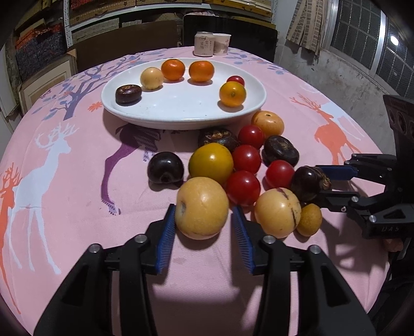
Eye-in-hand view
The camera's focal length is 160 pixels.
The distance from the camera to the white oval plate at pixel (x=181, y=113) comes out to 19.4 centimeters.
The distance from the camera to the chestnut at pixel (x=128, y=94) comes out to 18.8 centimeters.
The distance from the camera to the pale yellow fruit at pixel (x=202, y=208) comes out to 9.4 centimeters.
The distance from the camera to the yellow-orange fruit at pixel (x=232, y=93) comes out to 18.9 centimeters.
The distance from the camera to the can at pixel (x=203, y=43) comes out to 38.8 centimeters.
The pale yellow fruit at pixel (x=202, y=208) measures 3.5 centimeters across.
